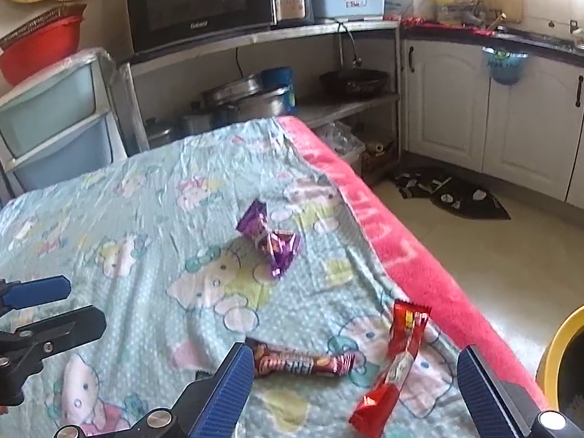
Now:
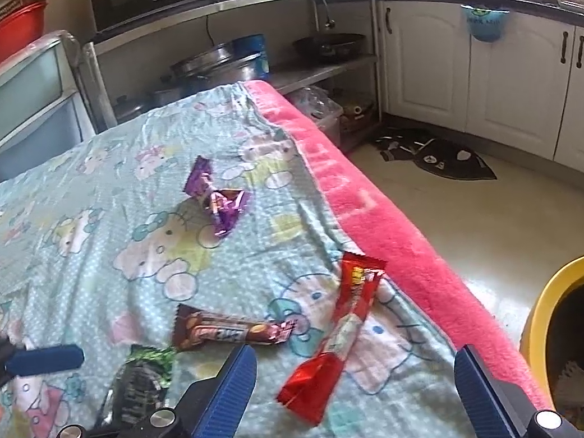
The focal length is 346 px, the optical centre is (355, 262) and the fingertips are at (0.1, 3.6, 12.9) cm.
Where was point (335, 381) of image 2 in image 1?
[392, 407]
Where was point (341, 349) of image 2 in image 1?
[398, 381]
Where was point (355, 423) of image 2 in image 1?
out of view
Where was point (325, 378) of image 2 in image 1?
[385, 405]
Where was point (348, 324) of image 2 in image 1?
[404, 360]
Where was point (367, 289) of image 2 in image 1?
[417, 332]
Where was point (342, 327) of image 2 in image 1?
[399, 363]
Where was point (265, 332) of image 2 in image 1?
[328, 365]
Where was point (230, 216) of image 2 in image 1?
[285, 257]
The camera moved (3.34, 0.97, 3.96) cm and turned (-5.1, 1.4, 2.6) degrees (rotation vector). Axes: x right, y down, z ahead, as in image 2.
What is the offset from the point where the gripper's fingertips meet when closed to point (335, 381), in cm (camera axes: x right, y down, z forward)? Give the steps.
Same point in image 1: (392, 407)
Lens distortion: too large to triangulate
Estimated depth ≈ 17.7 cm
Right of the camera ≈ -1.1 cm
Down from the camera ≈ 6.4 cm
From the fingertips = (right, down, depth) - fingertips = (-1.1, 6.4, 17.7) - (0.1, 3.6, 12.9) = (-1.2, 2.8, 4.8) cm
Between the fingers? no
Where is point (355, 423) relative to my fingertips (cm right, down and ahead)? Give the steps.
Same point in image 1: out of view, so can't triangulate
Estimated depth ≈ 16.7 cm
Right of the camera ≈ 0.0 cm
Down from the camera ≈ 8.4 cm
From the fingertips = (right, down, depth) - fingertips = (0.0, 8.4, 16.7) - (0.1, 3.6, 12.9) = (-0.1, 4.8, 3.8) cm
Between the fingers? no
